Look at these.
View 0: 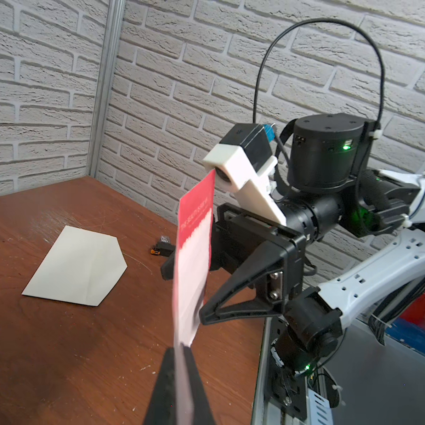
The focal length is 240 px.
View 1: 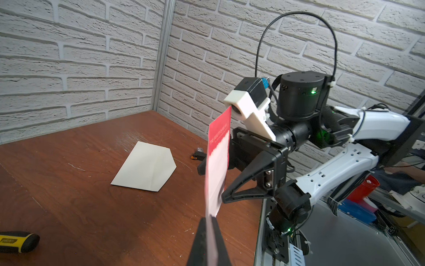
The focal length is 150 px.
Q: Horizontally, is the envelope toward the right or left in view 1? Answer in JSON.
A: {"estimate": "left"}
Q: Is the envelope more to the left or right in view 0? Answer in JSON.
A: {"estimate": "left"}
